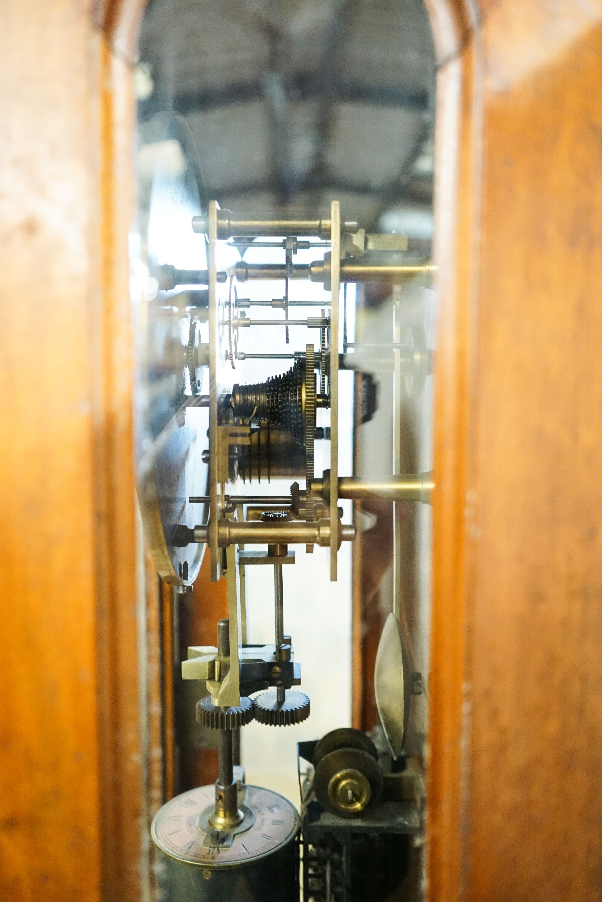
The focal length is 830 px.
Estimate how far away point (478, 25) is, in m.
0.29
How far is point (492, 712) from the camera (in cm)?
30.2
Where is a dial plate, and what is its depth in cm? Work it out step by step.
Pixel: (243, 847)
Endpoints: (151, 831), (297, 822)
Size in the image = sqrt((297 - 151)**2 + (831 - 822)**2) = 146 px
Physical size ~ 10.0 cm
Distance = focal length * physical size / size in the image = 830 * 10.0 / 146 = 56.8 cm
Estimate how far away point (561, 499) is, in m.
0.30
